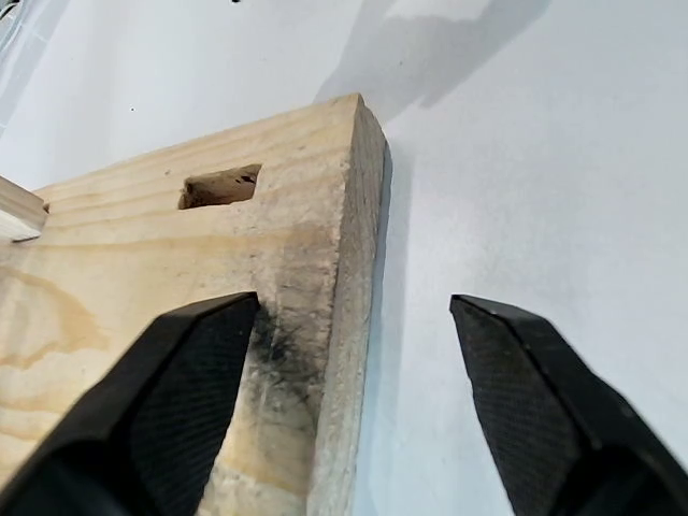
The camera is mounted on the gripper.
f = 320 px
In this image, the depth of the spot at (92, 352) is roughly 132 millimeters.
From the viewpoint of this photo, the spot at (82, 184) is 171 millimeters away.
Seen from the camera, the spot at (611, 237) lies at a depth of 98 millimeters.
